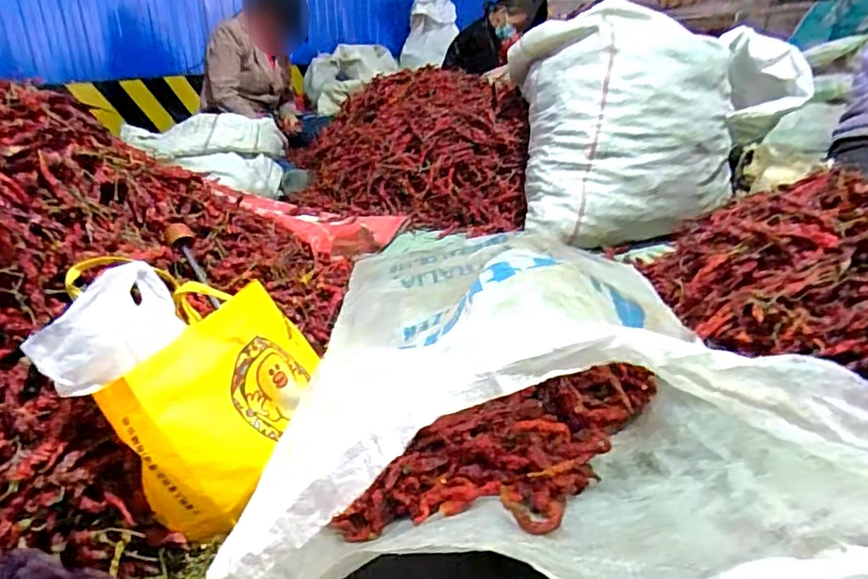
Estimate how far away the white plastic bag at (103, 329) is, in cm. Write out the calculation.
Edges: (40, 373), (163, 280)
Physical size ≈ 15.9 cm
Size in the image = √((163 - 40)² + (373 - 280)²) = 154 px
Focal length ≈ 550 px
Depth = focal length × physical size / size in the image = 550 × 15.9 / 154 = 56.8 cm
